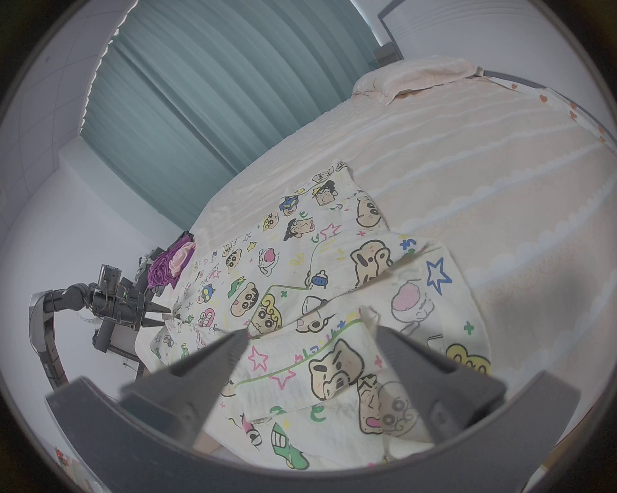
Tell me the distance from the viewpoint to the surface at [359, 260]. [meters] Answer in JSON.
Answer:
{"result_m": 0.147}
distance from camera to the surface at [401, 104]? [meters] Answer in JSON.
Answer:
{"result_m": 0.346}
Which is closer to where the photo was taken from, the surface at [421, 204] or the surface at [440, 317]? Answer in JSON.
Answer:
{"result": "surface at [440, 317]"}
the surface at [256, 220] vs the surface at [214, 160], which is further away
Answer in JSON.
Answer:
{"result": "surface at [214, 160]"}
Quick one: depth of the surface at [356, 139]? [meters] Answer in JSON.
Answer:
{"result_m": 0.344}
